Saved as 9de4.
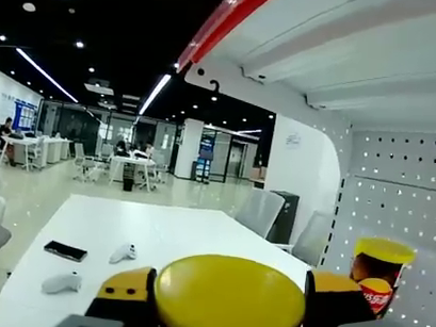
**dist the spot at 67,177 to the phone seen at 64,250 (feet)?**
About 18.2ft.

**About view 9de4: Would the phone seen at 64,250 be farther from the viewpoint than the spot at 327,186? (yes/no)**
No.

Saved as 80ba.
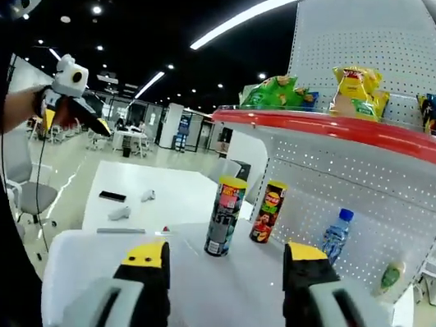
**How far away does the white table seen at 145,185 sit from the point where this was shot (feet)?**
About 4.0ft.

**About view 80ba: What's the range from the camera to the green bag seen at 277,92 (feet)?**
About 1.4ft.

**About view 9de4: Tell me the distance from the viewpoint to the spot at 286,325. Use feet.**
About 0.2ft.

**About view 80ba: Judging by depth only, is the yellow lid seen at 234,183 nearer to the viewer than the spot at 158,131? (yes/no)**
Yes.

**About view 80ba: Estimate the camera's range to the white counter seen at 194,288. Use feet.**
About 1.0ft.

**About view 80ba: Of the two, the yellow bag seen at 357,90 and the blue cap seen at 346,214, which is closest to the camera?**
The yellow bag.

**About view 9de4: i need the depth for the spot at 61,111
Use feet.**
About 19.4ft.

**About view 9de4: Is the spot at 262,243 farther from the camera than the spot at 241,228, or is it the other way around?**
The spot at 241,228.

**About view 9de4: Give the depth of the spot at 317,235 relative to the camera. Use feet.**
About 4.9ft.

